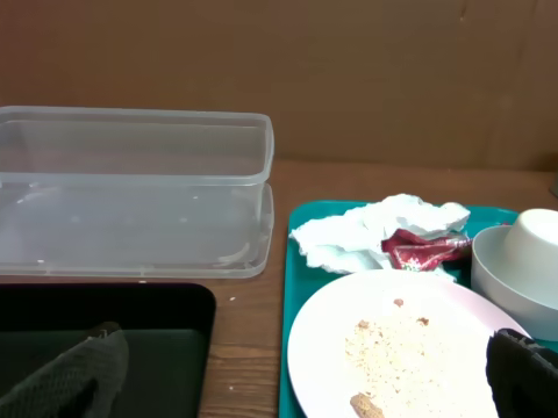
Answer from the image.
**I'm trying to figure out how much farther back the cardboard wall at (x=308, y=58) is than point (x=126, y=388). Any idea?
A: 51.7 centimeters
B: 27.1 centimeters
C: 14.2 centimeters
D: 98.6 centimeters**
B

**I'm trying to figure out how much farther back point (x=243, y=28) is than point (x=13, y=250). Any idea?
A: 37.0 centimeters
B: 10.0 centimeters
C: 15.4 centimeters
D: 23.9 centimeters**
C

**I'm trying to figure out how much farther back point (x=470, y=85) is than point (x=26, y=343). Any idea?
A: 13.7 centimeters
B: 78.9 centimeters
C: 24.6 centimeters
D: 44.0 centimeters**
C

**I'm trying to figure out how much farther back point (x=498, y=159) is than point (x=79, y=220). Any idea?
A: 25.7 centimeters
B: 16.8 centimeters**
A

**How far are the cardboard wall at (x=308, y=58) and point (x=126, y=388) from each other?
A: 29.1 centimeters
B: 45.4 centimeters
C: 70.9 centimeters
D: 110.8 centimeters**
B

